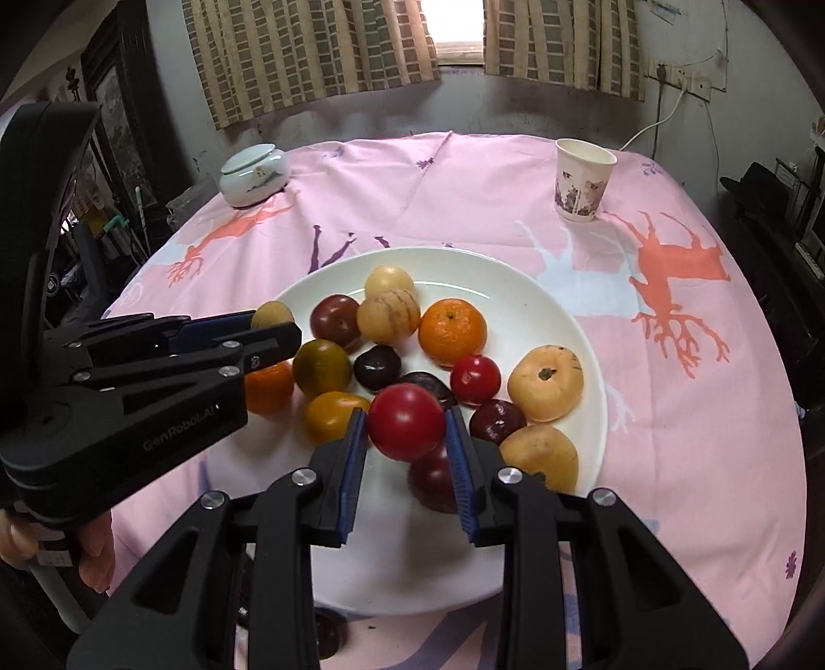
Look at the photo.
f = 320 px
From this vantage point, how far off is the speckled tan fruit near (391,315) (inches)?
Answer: Roughly 8 in from the viewpoint.
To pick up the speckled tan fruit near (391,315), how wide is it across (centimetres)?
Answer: That'd be about 4 cm.
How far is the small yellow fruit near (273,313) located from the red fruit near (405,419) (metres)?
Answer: I'd say 0.09 m.
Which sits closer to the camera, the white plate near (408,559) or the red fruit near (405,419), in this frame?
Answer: The red fruit is closest.
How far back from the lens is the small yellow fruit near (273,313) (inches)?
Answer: It's roughly 6 in from the lens.
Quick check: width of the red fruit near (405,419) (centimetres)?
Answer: That'd be about 3 cm.
